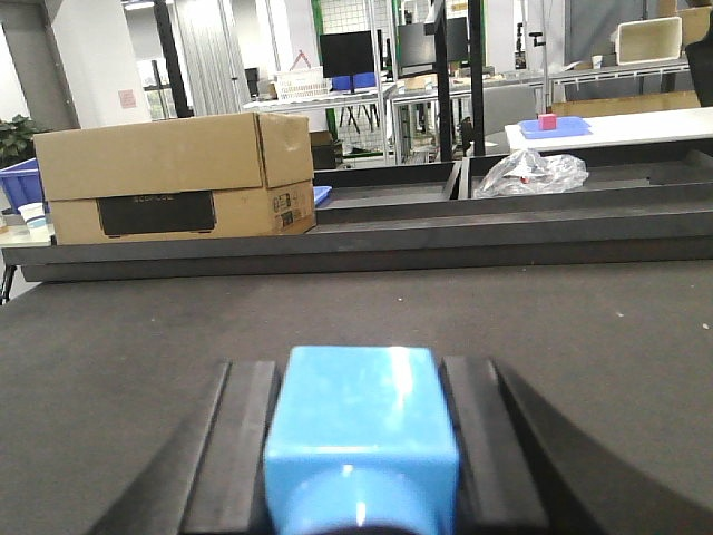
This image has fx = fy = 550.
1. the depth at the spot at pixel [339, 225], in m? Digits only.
1.207
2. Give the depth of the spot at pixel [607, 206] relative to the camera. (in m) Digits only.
1.070
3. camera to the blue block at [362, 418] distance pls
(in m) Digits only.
0.090
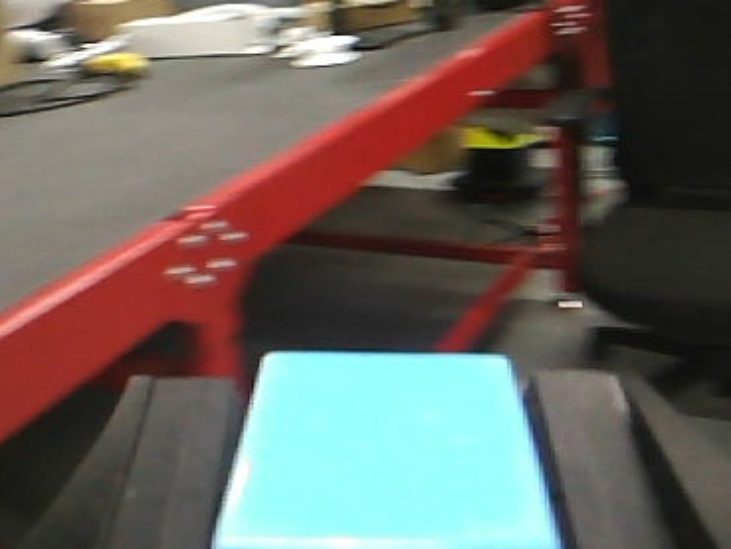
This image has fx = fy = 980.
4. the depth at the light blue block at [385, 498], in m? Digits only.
0.090
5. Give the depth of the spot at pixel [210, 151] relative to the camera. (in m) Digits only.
1.373
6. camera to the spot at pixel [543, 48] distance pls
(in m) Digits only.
2.055
